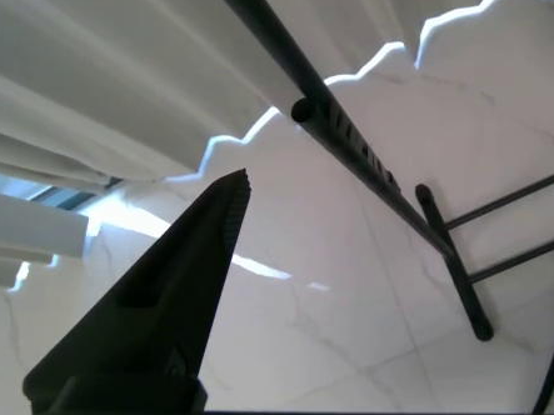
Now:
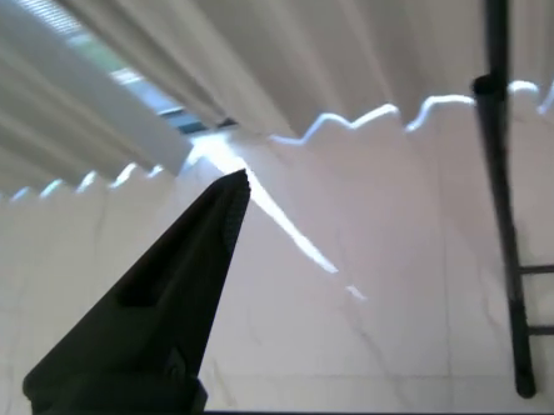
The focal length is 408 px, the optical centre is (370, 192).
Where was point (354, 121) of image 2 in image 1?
[245, 136]
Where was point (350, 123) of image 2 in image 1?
[241, 138]
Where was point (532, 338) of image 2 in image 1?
[475, 285]
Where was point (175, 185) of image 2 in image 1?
[84, 266]
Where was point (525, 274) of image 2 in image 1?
[451, 229]
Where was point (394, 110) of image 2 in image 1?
[278, 112]
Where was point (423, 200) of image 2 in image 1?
[337, 191]
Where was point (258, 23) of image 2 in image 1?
[95, 74]
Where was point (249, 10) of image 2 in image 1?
[78, 64]
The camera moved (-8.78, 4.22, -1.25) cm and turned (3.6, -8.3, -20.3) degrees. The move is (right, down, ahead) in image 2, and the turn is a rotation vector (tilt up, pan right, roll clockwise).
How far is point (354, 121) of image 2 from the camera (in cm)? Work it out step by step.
Same point in image 1: (245, 136)
Lens distortion: small
Without the rotation = (245, 136) rotated by (-3.6, 8.3, 20.3) degrees = (328, 135)
Parallax in x = 328 - 354 = -26 px
Pixels from centre = 328 - 370 = -42 px
Depth = (focal length * move right - pixels from centre * move ahead) / parallax = (408 * (-8.78) - (-42) * (-1.25)) / (-26) = (-3582.24 - 52.5) / (-26) = -3634.74 / (-26) = 139.8 cm
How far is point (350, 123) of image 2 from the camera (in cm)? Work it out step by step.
Same point in image 1: (241, 138)
Lens distortion: small
Without the rotation = (241, 138) rotated by (-3.6, 8.3, 20.3) degrees = (324, 135)
Parallax in x = 324 - 350 = -26 px
Pixels from centre = 324 - 370 = -46 px
Depth = (focal length * move right - pixels from centre * move ahead) / parallax = (408 * (-8.78) - (-46) * (-1.25)) / (-26) = (-3582.24 - 57.5) / (-26) = -3639.74 / (-26) = 140.0 cm
